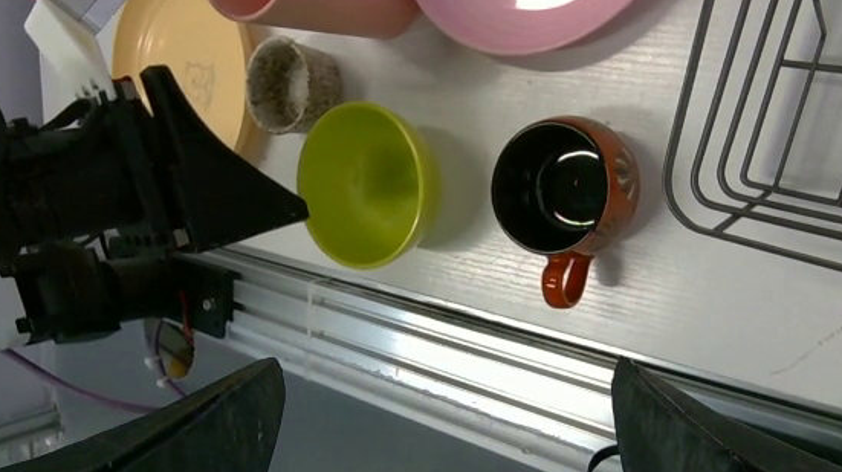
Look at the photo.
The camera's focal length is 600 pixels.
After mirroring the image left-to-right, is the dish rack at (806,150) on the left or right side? left
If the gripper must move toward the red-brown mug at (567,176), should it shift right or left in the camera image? right
